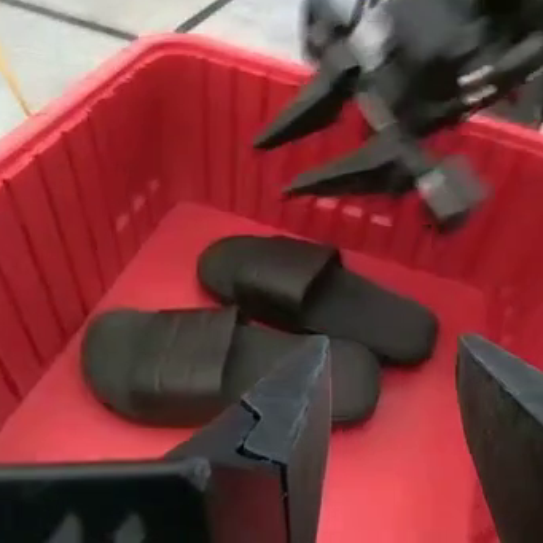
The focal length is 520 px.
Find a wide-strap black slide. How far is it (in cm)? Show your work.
Pixel: (276, 274)
Edge pixels: (202, 253), (437, 330)
Apparent size = √((437 - 202)² + (330 - 253)²) = 247 px
True size ≈ 25.4 cm
Depth = focal length × true size / apparent size = 520 × 25.4 / 247 = 53.5 cm
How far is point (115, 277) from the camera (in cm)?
52.7
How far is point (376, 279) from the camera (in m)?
0.594
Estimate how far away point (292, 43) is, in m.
2.816
